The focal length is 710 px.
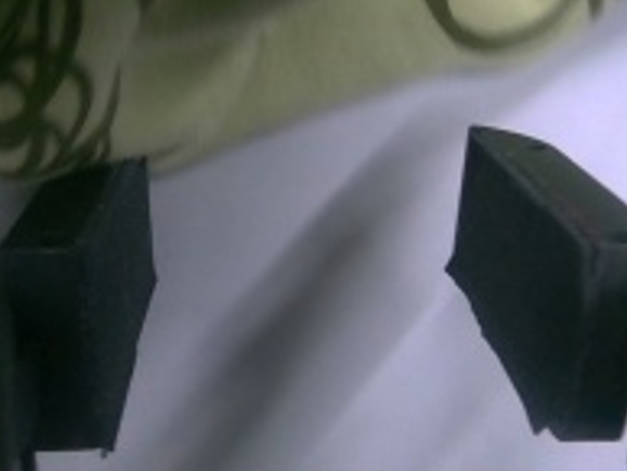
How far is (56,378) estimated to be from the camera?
0.256ft

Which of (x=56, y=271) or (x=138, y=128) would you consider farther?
(x=138, y=128)

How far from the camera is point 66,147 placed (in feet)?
0.281

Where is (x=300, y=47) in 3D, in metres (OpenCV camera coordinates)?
(-0.002, -0.031, 0.116)

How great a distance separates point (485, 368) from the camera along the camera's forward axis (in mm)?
118

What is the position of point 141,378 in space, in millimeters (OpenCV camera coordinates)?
(-27, 23, 110)

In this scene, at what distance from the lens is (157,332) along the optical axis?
0.112m

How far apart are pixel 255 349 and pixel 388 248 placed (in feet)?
0.091

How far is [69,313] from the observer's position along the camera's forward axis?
0.075 meters

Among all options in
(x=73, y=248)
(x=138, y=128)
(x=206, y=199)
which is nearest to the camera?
(x=73, y=248)

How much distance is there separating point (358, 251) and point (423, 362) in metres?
0.021

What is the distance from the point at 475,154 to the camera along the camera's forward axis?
0.098 meters

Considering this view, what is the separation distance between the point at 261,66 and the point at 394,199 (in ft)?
0.103

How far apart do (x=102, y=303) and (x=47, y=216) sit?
1.2 centimetres

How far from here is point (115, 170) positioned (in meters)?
0.091

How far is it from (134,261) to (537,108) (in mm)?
76

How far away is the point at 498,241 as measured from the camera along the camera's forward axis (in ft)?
0.308

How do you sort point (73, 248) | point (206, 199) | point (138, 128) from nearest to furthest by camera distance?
point (73, 248)
point (138, 128)
point (206, 199)

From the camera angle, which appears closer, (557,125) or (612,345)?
(612,345)

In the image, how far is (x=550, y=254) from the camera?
8.2cm

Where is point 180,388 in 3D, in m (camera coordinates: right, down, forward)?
(-0.021, 0.024, 0.110)

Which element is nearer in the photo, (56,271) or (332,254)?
(56,271)

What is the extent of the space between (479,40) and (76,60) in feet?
0.227
